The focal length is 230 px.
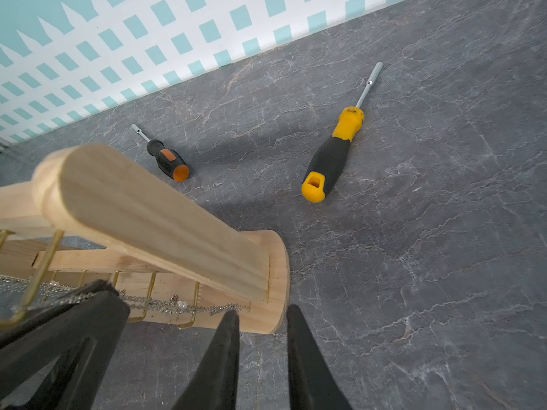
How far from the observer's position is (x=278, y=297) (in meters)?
0.215

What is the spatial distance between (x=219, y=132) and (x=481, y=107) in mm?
310

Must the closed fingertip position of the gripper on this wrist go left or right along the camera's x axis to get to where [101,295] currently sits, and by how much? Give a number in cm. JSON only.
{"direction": "left", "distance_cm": 7.4}

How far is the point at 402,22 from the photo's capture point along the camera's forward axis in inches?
12.71

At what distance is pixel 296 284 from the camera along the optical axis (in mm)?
224

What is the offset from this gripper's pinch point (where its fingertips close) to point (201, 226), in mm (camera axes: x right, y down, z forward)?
(-36, -37, 33)

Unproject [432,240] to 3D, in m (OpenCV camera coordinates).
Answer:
(0.136, 0.028, 0.206)

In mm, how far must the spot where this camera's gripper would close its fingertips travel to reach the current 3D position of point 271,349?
133

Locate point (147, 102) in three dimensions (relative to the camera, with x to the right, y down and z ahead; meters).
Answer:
(-0.255, -0.192, 0.441)

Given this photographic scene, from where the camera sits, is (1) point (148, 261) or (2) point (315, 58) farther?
(2) point (315, 58)

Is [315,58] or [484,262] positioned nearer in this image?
[484,262]

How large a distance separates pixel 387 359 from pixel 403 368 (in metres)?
0.011

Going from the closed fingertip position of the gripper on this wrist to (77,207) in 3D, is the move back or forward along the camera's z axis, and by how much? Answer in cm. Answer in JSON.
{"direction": "back", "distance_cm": 3.3}

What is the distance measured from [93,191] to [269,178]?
0.732 feet

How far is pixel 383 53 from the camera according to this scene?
1.022 ft

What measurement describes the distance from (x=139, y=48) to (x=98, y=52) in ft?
0.281

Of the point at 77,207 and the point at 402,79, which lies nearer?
the point at 77,207

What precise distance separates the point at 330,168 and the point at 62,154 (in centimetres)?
20.9

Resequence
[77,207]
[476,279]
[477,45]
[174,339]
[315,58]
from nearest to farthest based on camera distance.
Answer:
[77,207] → [476,279] → [174,339] → [477,45] → [315,58]

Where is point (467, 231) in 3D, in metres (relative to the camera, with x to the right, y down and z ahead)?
(0.161, 0.020, 0.202)

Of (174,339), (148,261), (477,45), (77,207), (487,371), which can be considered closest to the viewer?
(77,207)

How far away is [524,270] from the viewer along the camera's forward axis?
0.182 m

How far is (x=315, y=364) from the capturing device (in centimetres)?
7.0

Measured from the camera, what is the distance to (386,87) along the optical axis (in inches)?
11.29

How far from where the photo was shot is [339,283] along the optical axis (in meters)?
0.214

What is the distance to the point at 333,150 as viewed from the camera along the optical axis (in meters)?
0.241

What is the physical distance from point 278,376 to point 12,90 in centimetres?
76.9
